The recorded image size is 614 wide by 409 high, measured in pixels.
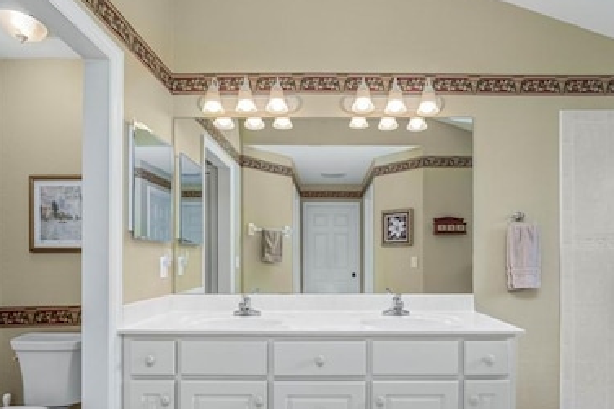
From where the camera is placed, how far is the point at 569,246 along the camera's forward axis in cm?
263

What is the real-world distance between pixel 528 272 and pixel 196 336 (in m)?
1.82

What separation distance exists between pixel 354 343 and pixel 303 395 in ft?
1.01

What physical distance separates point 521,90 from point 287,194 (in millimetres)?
1476

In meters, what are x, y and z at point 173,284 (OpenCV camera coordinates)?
(-0.73, 0.45, 2.61)

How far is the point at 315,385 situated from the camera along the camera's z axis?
1938 mm

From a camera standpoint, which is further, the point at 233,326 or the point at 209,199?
the point at 209,199

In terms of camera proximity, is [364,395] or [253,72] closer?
[364,395]

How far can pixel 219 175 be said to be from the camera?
2810 mm

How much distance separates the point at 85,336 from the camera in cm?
193

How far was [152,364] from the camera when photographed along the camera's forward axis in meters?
1.98

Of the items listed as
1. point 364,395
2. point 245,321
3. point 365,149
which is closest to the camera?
point 364,395

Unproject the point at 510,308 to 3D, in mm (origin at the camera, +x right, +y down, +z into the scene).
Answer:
(1178, 604, 2595)

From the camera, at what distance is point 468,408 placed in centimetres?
188

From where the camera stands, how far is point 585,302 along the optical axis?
2.59 metres

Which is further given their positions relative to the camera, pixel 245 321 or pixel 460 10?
pixel 460 10

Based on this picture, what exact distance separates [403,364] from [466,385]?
0.94 feet

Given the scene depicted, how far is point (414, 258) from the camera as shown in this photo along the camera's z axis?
2614 mm

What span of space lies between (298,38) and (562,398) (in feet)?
8.39

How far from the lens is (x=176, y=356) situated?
1.99 metres

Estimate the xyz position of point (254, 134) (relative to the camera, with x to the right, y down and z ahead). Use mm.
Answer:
(-292, -390, 2799)

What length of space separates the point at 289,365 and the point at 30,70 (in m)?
2.19

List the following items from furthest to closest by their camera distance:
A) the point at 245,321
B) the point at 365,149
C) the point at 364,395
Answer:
the point at 365,149 → the point at 245,321 → the point at 364,395
